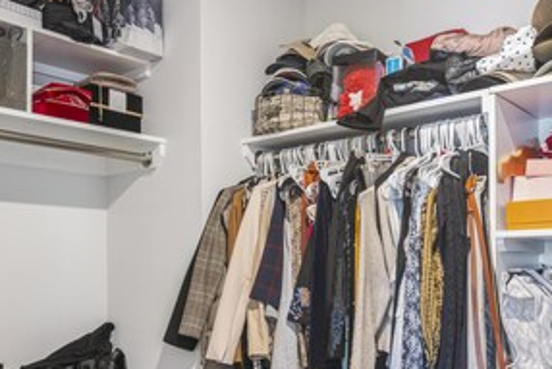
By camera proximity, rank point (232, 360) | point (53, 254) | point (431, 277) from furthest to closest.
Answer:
1. point (53, 254)
2. point (232, 360)
3. point (431, 277)

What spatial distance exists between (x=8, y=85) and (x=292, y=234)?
106 cm

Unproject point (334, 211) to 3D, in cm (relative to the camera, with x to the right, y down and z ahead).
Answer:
(19, 9, 184)

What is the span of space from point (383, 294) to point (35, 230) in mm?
1430

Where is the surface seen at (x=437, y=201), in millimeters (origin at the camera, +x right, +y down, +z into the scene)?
(468, 56, 1645)

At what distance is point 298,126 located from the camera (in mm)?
2152

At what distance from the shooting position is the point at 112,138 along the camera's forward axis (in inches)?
88.8

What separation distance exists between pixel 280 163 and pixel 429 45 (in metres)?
0.69

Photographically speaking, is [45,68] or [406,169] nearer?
[406,169]

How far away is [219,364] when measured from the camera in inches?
77.8

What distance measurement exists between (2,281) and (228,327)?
3.03ft

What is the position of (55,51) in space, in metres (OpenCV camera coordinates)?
(-0.81, -0.48, 2.25)

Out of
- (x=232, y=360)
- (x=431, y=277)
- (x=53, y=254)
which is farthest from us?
(x=53, y=254)

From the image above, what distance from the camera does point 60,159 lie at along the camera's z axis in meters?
2.36

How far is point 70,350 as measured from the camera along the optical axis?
226 centimetres

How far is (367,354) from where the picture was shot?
1.66m

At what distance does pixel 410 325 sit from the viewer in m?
1.60

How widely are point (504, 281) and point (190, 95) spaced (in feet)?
4.33

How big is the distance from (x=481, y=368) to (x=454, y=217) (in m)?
0.42

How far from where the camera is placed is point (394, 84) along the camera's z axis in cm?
193

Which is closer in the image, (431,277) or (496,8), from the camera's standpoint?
(431,277)

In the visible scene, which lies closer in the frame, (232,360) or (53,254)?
(232,360)

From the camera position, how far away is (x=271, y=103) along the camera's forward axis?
87.5 inches
